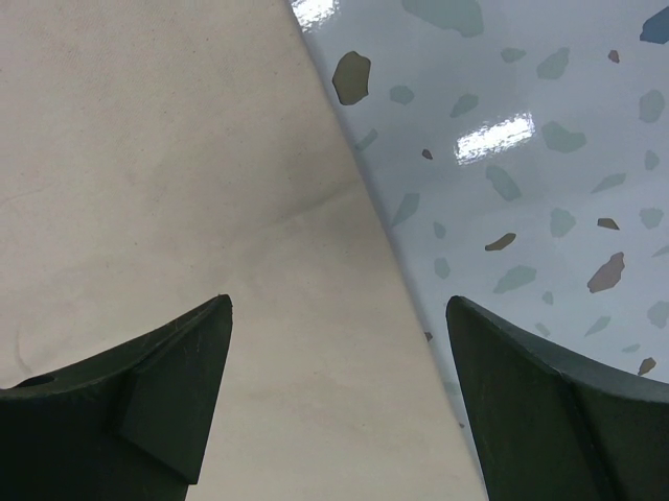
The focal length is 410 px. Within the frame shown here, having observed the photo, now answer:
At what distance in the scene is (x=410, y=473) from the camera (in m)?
0.268

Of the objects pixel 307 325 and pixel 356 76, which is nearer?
pixel 356 76

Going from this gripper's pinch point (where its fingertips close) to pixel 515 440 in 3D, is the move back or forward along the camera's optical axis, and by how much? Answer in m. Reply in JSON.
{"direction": "back", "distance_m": 0.058}

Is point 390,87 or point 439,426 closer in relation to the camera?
point 390,87

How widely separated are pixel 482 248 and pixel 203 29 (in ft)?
0.473

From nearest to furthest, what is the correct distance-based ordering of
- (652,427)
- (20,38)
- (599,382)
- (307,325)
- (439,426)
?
(652,427)
(599,382)
(20,38)
(307,325)
(439,426)

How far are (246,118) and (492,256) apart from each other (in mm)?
123

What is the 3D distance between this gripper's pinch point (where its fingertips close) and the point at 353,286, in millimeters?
50

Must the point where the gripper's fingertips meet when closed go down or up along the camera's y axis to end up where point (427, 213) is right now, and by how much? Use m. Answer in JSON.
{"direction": "up", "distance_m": 0.037}

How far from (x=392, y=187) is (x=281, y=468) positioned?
20.6 cm

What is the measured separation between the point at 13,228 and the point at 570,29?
0.819 feet

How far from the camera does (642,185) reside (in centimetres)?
16.8

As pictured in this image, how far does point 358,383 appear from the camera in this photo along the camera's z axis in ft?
0.756

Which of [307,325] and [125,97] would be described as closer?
[125,97]

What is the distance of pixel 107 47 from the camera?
0.496 feet

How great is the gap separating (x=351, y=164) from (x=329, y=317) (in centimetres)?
8.0

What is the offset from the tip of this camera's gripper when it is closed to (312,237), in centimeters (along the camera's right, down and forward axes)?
(-1.3, -2.7, 3.7)

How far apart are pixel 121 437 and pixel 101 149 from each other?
0.138 metres

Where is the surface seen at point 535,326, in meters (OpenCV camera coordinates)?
(0.098, 0.035, 0.207)

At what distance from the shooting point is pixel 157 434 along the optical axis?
0.292 ft

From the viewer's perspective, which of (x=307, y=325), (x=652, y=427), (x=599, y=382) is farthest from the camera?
(x=307, y=325)

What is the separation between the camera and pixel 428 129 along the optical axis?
16.2 cm

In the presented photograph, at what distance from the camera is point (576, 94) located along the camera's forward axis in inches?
6.00

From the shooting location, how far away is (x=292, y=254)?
7.52 inches

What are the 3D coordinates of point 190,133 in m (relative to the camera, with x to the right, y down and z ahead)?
(-0.062, -0.050, 0.166)

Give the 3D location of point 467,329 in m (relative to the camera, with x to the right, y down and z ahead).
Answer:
(0.038, 0.022, 0.126)

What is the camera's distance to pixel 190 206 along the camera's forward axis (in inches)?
7.13
